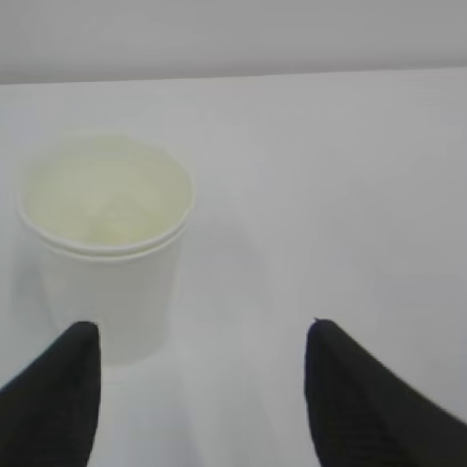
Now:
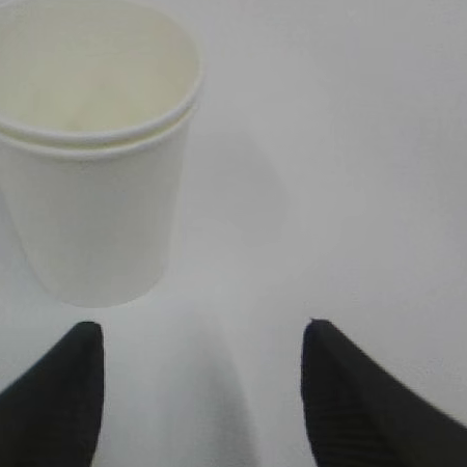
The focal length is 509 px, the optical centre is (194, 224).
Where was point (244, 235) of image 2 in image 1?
[228, 308]
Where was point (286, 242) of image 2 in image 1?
[262, 314]
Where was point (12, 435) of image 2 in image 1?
on the gripper
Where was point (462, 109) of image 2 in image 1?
[412, 198]
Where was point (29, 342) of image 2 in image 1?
hidden
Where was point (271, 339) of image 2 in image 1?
[248, 396]
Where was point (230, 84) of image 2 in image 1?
[219, 176]
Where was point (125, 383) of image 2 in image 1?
[131, 432]
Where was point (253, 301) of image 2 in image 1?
[234, 364]
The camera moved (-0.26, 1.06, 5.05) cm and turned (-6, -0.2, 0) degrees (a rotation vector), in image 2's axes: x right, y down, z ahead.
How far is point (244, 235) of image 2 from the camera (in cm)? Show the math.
In image 1: (228, 308)
Lens distortion: small
With the camera's turn undone = (228, 308) rotated by (6, 0.2, 0) degrees = (229, 254)
Disparity in y = 254 - 235 = 19 px
Pixels from centre = 254 - 224 = 30 px
Depth = (focal length * move down - pixels from centre * move ahead) / disparity = (509 * 1.06 - 30 * 5.05) / 19 = (539.54 - 151.5) / 19 = 388.04 / 19 = 20.4 cm
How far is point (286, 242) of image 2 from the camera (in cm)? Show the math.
In image 1: (262, 314)
Lens distortion: small
With the camera's turn undone = (262, 314) rotated by (6, 0.2, 0) degrees = (263, 260)
Disparity in x = 263 - 286 = -23 px
Pixels from centre = 263 - 194 = 69 px
Depth = (focal length * move right - pixels from centre * move ahead) / disparity = (509 * (-0.26) - 69 * 5.05) / (-23) = (-132.34 - 348.45) / (-23) = -480.79 / (-23) = 20.9 cm
